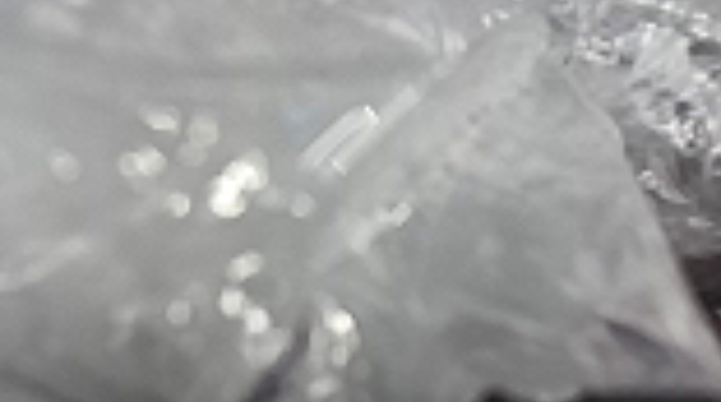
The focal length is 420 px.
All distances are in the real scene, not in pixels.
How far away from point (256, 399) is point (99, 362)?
0.186 ft

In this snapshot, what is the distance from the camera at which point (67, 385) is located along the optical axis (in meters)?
0.127

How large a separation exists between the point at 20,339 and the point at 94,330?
2.6cm

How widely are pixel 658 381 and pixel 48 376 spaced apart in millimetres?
195

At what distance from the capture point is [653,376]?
13.8 cm

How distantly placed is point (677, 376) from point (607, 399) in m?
0.108

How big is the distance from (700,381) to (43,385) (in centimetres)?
22.2

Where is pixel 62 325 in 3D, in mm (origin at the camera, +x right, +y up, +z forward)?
(-97, -41, 134)

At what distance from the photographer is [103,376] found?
12.8 cm

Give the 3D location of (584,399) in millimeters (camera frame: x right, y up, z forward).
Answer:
(44, -39, 82)

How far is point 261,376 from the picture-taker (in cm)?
11.8

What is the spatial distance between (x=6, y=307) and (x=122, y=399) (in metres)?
0.056

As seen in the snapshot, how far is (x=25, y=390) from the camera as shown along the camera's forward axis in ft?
0.440

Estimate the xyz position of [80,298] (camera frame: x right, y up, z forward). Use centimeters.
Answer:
(-9.5, -3.3, 14.0)

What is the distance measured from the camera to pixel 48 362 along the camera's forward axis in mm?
131

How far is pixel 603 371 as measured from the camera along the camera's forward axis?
0.129 metres

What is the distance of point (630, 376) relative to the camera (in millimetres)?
136

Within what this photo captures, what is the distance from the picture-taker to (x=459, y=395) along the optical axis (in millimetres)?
124
